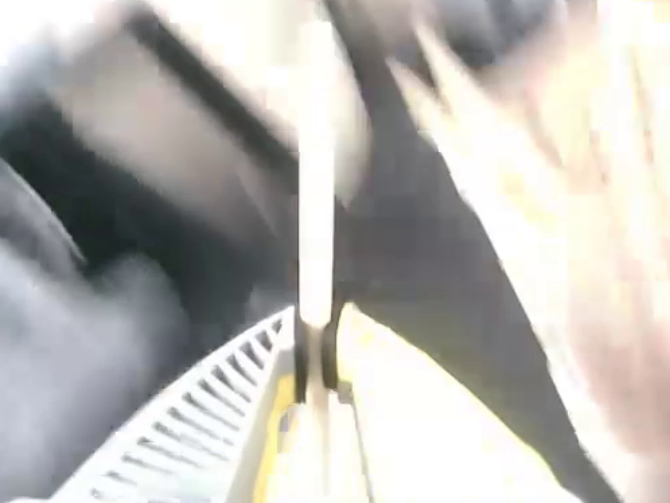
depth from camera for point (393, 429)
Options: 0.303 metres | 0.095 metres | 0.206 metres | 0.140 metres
0.095 metres
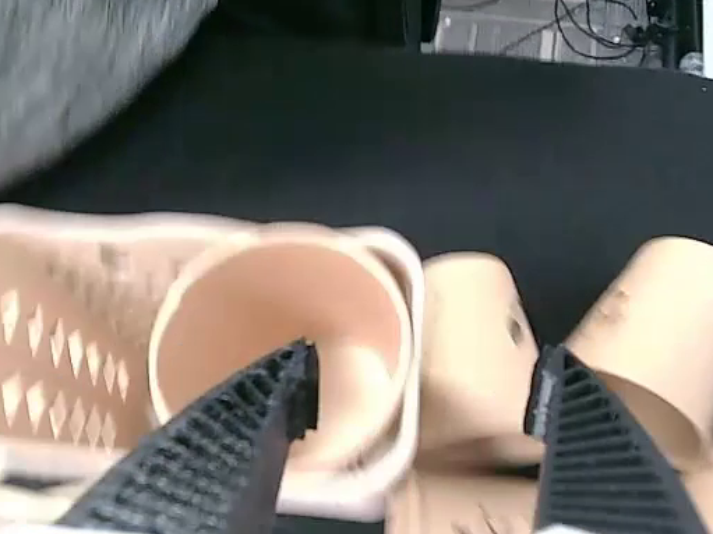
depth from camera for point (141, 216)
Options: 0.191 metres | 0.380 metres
0.380 metres
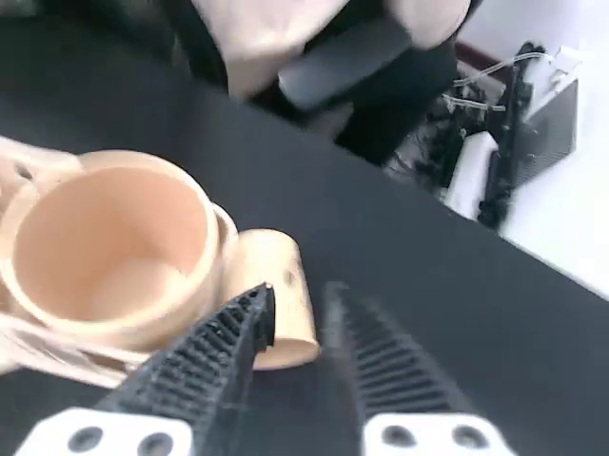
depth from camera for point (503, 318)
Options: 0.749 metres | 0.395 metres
0.395 metres
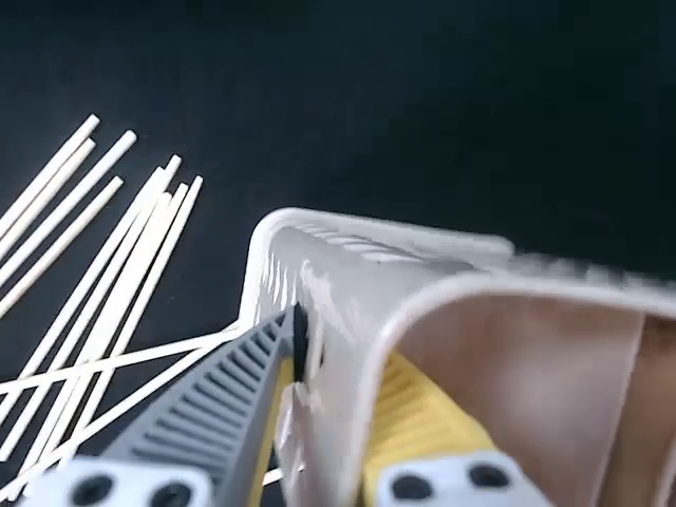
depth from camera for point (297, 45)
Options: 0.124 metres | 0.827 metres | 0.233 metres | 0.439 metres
0.233 metres
